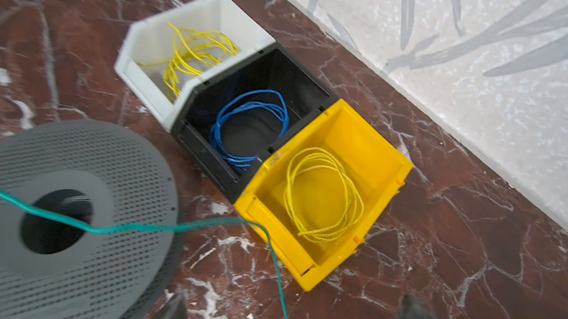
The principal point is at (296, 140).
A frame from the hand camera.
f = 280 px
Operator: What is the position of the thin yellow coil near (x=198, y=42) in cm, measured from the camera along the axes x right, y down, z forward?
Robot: (-13.9, -15.0, 43.0)
